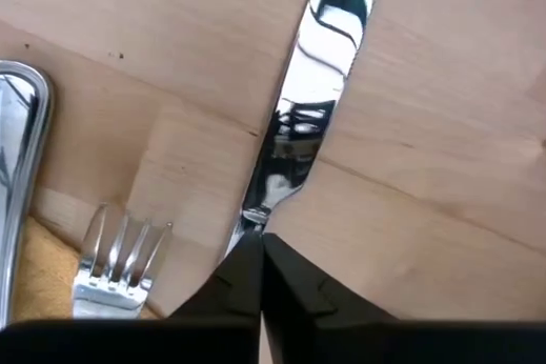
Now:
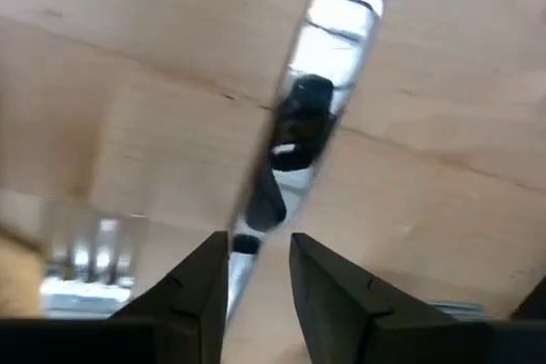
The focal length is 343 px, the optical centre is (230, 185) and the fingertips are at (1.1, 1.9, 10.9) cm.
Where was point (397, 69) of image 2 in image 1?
[397, 124]
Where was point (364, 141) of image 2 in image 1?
[364, 183]
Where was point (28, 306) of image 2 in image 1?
[58, 296]
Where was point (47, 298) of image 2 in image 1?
[76, 290]
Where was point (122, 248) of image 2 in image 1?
[150, 252]
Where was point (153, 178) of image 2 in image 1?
[180, 195]
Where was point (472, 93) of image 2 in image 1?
[467, 152]
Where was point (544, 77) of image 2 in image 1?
[532, 145]
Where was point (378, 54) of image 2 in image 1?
[380, 109]
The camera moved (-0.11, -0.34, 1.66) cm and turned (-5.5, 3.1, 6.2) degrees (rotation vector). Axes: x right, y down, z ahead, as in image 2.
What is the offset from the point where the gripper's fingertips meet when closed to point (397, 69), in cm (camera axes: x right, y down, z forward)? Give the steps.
Match in image 1: (397, 124)
Lens distortion: small
With the camera's turn undone = (397, 124) rotated by (5.5, -3.1, -6.2) degrees = (369, 74)
Disparity in x = 369 - 397 = -28 px
Pixels from centre = 369 - 230 = 139 px
Depth = (focal length · move right - pixels from centre · move ahead) / disparity = (343 · (-0.11) - 139 · 1.66) / (-28) = (-37.73 - 230.74) / (-28) = -268.47 / (-28) = 9.6 cm
Right of the camera = (x - centre x) · depth / focal length = (397 - 230) · 9.6 / 343 = 4.7 cm
Down from the camera = (y - centre y) · depth / focal length = (69 - 185) · 9.6 / 343 = -3.2 cm
From the fingertips = (right, down, depth) - fingertips = (4.7, -3.2, 9.6) - (1.1, 1.9, 10.9) = (3.6, -5.1, -1.3) cm
Is that point where the fingertips would close? no
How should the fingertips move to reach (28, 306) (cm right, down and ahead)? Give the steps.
Match in image 1: (58, 296)
Lens distortion: small
With the camera's turn undone = (58, 296) rotated by (5.5, -3.1, -6.2) degrees = (51, 282)
Disparity in y = 282 - 306 = -24 px
Pixels from centre = 282 - 185 = 97 px
Depth = (focal length · move down - pixels from centre · move ahead) / disparity = (343 · (-0.34) - 97 · 1.66) / (-24) = (-116.62 - 161.02) / (-24) = -277.64 / (-24) = 11.6 cm
Right of the camera = (x - centre x) · depth / focal length = (28 - 230) · 11.6 / 343 = -6.8 cm
Down from the camera = (y - centre y) · depth / focal length = (306 - 185) · 11.6 / 343 = 4.1 cm
From the fingertips = (right, down, depth) - fingertips = (-6.8, 4.1, 11.6) - (1.1, 1.9, 10.9) = (-7.9, 2.2, 0.7) cm
Is that point where the fingertips would close? no
